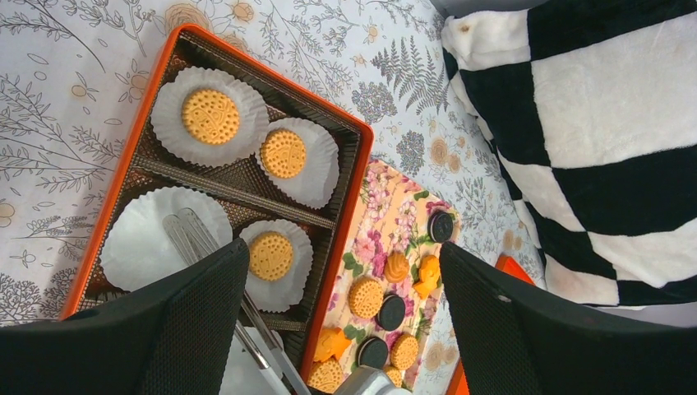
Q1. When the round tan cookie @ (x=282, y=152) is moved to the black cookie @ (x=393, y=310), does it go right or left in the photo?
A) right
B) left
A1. A

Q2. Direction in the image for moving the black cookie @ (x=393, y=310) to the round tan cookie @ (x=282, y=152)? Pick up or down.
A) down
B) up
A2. B

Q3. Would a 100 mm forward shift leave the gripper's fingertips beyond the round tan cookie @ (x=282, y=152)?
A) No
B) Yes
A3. A

